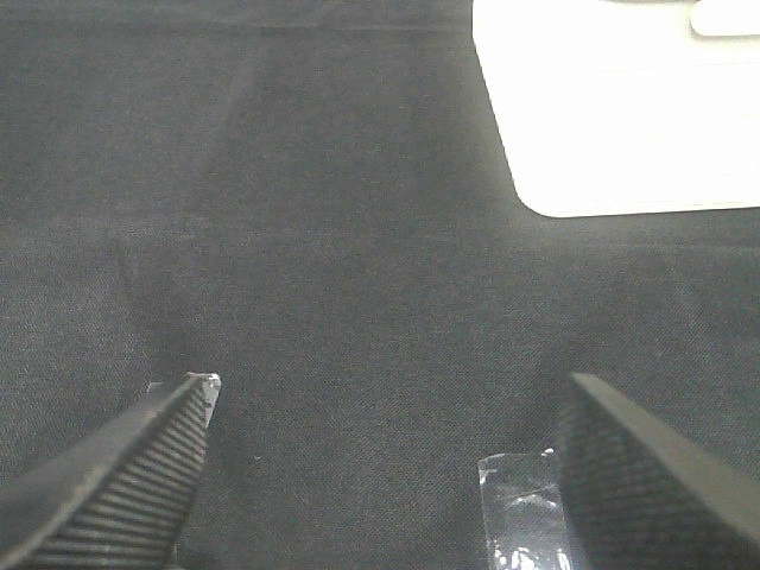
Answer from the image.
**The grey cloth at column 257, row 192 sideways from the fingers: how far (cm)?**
Left by 9.6 cm.

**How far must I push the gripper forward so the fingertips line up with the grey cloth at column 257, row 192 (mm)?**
Approximately 393 mm.

